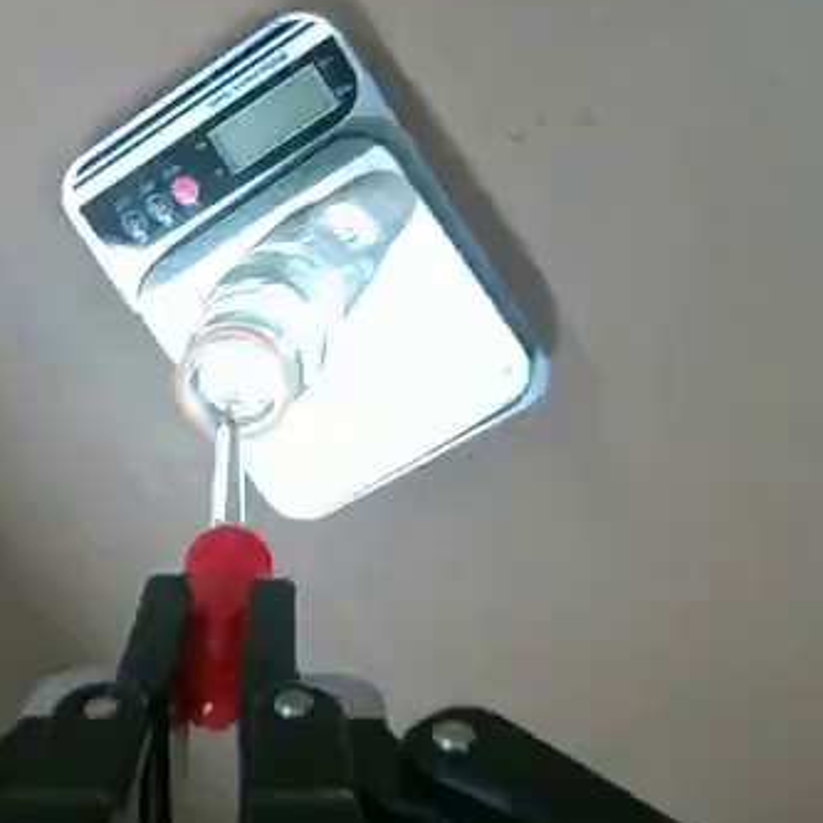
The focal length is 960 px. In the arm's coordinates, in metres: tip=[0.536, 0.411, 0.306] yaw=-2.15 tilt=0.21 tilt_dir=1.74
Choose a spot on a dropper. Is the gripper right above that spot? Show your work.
Dropper: pixel (221, 586)
Spot straight below the gripper: (354, 259)
Offset right in the image ≈ 0.000 m
Offset up in the image ≈ 0.009 m (measured parallel to the ground, though from here the point appears below the landing spot)
Image right, in the arm's axes = (cos(yaw), sin(yaw)) = (cos(-2.15), sin(-2.15)) = (-0.547, -0.837)
Image up, in the arm's axes = (-sin(yaw), cos(yaw)) = (0.837, -0.547)
Move = offset right × image right + offset up × image up = 0.000 × (-0.547, -0.837) + 0.009 × (0.837, -0.547) = (0.008, -0.005) m
Goal = tip + move = (0.536, 0.411) + (0.008, -0.005) = (0.544, 0.406) m
Length of the move = √(0.008² + (-0.005)²) = 0.009 m
Lined up (within 0.02 m)? 0.009 < 0.02, so yes
